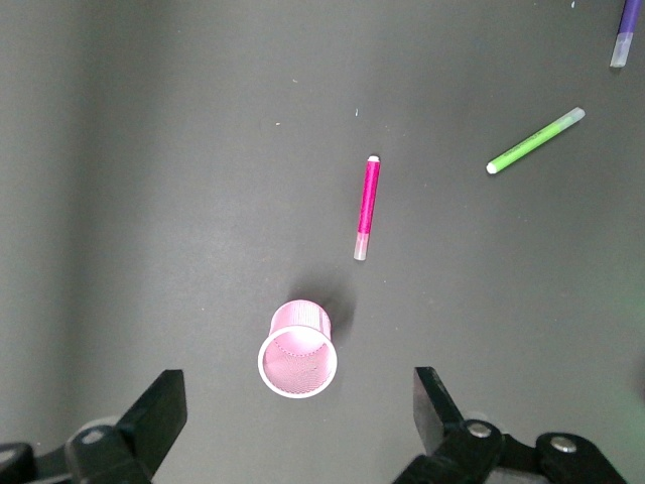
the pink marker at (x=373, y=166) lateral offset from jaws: 7.0 centimetres right.
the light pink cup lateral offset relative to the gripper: 3.0 centimetres left.
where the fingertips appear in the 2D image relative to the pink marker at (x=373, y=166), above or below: Below.
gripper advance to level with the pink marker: 34.1 centimetres.
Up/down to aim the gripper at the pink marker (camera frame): Up.
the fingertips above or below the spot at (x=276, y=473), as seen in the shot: Above.
